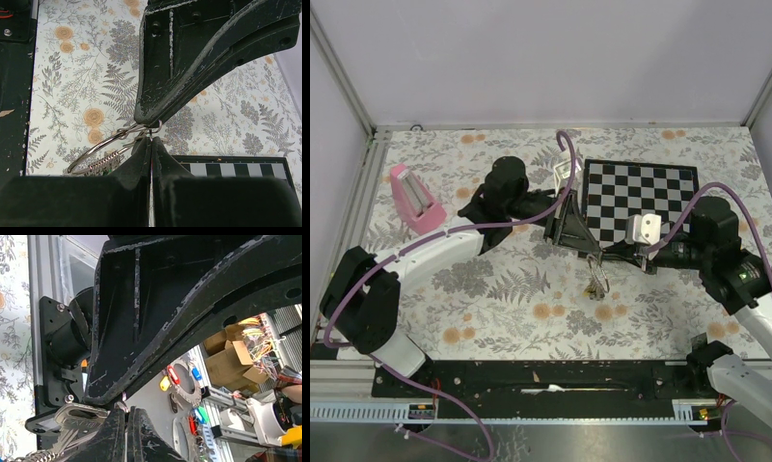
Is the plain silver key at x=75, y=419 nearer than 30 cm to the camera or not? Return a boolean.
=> true
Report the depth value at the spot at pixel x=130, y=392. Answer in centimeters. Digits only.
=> 15.5
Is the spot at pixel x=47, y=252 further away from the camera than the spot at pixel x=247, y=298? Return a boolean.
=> true
